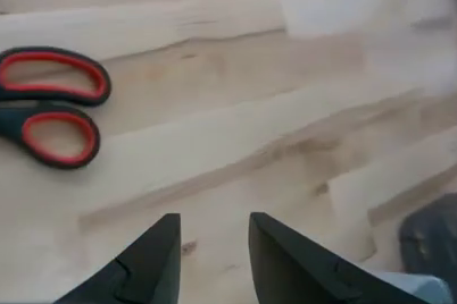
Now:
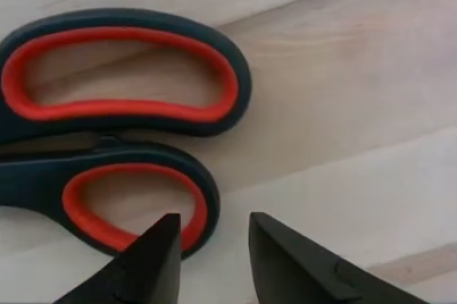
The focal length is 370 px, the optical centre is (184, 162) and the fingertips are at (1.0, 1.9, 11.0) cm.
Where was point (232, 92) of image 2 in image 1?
[104, 87]
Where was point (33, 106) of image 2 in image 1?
[10, 83]
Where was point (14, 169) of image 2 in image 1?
out of view
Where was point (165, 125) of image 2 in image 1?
[73, 99]
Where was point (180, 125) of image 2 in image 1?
[81, 99]
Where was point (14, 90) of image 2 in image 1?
[1, 75]
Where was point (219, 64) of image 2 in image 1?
[98, 76]
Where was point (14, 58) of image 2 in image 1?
[5, 60]
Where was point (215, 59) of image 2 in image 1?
[97, 74]
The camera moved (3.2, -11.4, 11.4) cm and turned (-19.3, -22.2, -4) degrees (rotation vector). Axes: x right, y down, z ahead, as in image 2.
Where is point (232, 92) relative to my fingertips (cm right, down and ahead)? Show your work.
Same point in image 1: (104, 87)
Lens distortion: small
Corrected for the turn = (104, 87) rotated by (19.3, 22.2, 4) degrees = (261, -60)
Parallax in y = -60 - 92 = -152 px
Pixels from centre = -60 - 162 = -222 px
Depth = (focal length × move down - pixels from centre × move ahead) / parallax = (370 × (-11.4) - (-222) × 11.4) / (-152) = (-4218 - (-2530.8)) / (-152) = -1687.2 / (-152) = 11.1 cm
Right of the camera = (x - centre x) × depth / focal length = (232 - 184) × 11.1 / 370 = 1.4 cm
Down from the camera = (y - centre y) × depth / focal length = (92 - 162) × 11.1 / 370 = -2.1 cm
From the fingertips = (right, down, depth) - fingertips = (1.4, -2.1, 11.1) - (1.0, 1.9, 11.0) = (0.4, -4.0, 0.1) cm
Between the fingers? no
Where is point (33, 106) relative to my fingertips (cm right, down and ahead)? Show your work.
Same point in image 1: (10, 83)
Lens distortion: small
Corrected for the turn = (10, 83) rotated by (19.3, 22.2, 4) degrees = (164, -56)
Parallax in y = -56 - 106 = -162 px
Pixels from centre = -56 - 162 = -218 px
Depth = (focal length × move down - pixels from centre × move ahead) / parallax = (370 × (-11.4) - (-218) × 11.4) / (-162) = (-4218 - (-2485.2)) / (-162) = -1732.8 / (-162) = 10.7 cm
Right of the camera = (x - centre x) × depth / focal length = (33 - 184) × 10.7 / 370 = -4.4 cm
Down from the camera = (y - centre y) × depth / focal length = (106 - 162) × 10.7 / 370 = -1.6 cm
From the fingertips = (right, down, depth) - fingertips = (-4.4, -1.6, 10.7) - (1.0, 1.9, 11.0) = (-5.4, -3.5, -0.3) cm
Between the fingers? no
